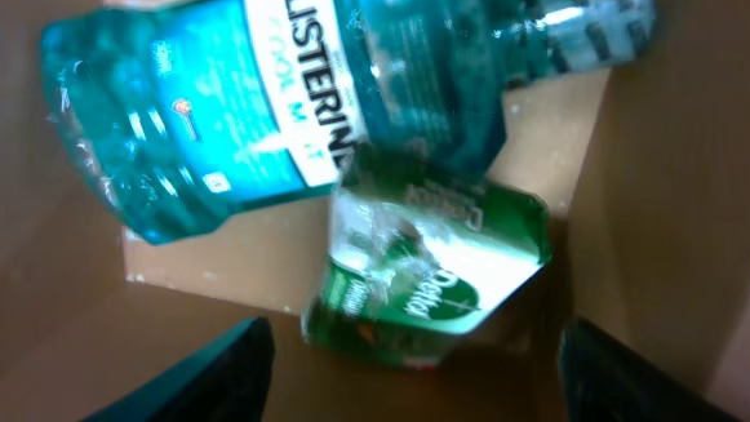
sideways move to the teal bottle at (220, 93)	5.3 cm left
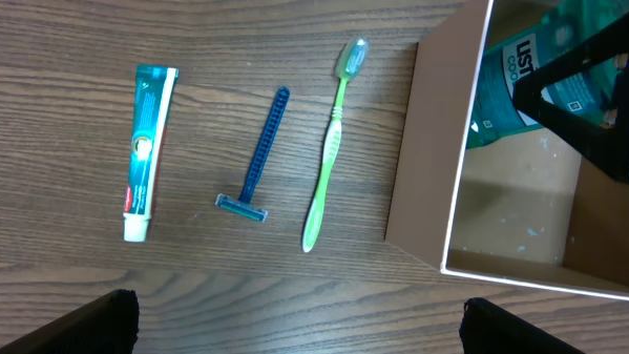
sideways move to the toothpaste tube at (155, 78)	11.6 cm left
